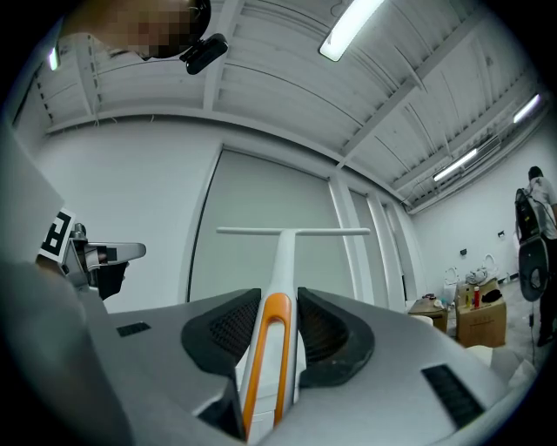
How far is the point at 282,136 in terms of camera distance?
1.365 meters

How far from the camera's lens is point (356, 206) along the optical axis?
1.896 meters

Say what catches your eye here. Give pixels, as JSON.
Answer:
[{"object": "squeegee", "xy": [284, 261]}, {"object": "big mirror", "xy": [261, 235]}]

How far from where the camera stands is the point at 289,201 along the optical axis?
1.378m

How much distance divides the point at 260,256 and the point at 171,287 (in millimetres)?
656

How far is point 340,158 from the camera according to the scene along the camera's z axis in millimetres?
1638

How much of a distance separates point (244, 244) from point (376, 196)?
7.666ft

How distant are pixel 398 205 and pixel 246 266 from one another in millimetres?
3533

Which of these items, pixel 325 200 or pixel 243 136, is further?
pixel 325 200

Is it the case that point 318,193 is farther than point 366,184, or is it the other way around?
point 366,184

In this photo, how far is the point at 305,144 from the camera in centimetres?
146.3

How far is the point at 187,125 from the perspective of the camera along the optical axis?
3.542 ft

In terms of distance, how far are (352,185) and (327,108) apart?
124.6 cm

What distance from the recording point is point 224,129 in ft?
4.081

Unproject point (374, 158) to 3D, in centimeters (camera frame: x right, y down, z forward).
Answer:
(159.5, -107.2, 177.7)

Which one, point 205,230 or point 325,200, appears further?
point 325,200

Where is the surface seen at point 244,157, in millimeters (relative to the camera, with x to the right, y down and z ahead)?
(-393, -761, 1395)

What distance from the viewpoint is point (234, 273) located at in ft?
2.927
